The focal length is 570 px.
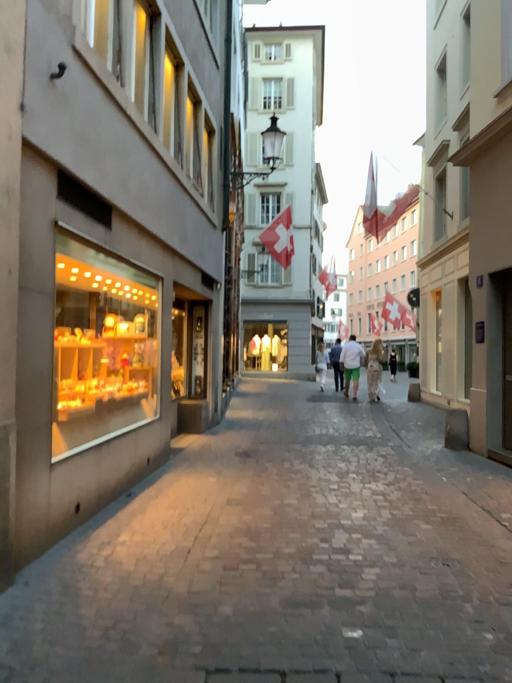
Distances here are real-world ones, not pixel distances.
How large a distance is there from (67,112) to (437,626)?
382cm

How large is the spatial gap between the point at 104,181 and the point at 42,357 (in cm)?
184

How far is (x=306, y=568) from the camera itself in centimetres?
355

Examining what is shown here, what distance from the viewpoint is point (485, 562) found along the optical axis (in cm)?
369

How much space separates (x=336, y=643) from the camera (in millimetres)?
2648

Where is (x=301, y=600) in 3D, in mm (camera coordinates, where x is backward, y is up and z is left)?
(-3098, -1444, -252)

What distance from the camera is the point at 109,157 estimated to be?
15.4 feet

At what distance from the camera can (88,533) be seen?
4.00 meters

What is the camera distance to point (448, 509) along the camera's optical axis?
4.82m

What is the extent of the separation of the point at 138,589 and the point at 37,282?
1844mm

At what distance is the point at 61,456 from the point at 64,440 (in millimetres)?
234

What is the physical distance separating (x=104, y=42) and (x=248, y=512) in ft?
13.0

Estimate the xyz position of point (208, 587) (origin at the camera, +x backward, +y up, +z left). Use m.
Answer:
(-3.27, -1.45, 0.27)

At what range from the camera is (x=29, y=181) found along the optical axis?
3311mm

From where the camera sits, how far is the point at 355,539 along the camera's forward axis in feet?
13.4

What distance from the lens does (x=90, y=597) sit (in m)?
3.06

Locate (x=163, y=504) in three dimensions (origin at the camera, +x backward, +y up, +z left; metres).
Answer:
(-4.82, -1.44, 0.78)

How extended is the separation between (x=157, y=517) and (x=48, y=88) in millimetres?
3155
